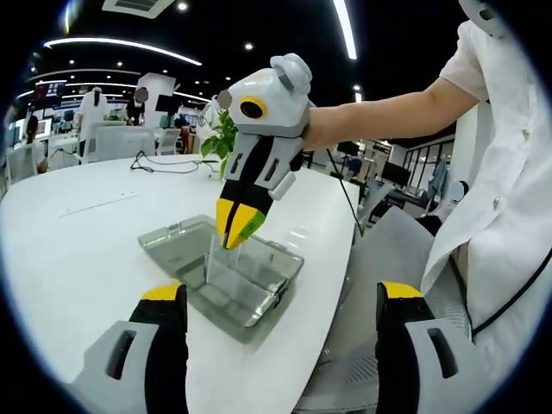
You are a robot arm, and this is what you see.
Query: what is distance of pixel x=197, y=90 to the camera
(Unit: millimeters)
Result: Pixel x=197, y=90 sits about 4487 mm away.
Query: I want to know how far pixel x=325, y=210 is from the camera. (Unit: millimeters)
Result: Close to 694 mm.
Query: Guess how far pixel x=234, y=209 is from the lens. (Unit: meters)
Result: Pixel x=234, y=209 sits about 0.175 m away.
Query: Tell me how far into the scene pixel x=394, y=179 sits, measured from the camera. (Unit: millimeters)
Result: The camera is 2811 mm from pixel x=394, y=179.
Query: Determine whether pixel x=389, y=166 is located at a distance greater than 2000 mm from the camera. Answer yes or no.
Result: Yes
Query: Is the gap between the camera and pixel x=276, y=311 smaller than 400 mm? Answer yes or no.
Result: Yes
